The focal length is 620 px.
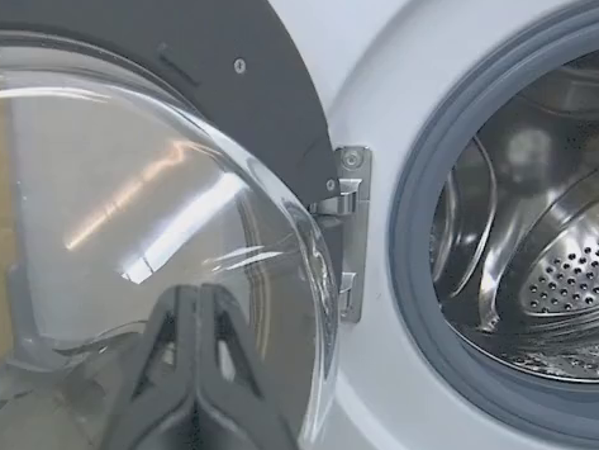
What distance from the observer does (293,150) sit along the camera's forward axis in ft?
1.25

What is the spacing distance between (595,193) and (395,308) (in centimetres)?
43.4

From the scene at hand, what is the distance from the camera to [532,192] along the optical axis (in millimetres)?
823

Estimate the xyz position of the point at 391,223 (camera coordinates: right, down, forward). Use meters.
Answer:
(0.066, 0.000, 0.479)

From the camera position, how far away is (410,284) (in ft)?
1.60

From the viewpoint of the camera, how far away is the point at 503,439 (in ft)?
1.69

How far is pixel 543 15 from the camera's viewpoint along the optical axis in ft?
1.41

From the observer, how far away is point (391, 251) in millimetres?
484

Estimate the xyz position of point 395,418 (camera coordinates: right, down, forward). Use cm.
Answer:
(7.8, 16.1, 52.1)

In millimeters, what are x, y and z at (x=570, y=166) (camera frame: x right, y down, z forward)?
(325, -69, 811)

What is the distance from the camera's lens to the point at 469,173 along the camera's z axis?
0.81 meters

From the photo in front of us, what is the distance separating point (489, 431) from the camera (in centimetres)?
51.4

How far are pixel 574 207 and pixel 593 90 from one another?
0.14 metres

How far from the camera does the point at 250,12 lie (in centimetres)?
33.1

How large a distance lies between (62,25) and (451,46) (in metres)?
0.27
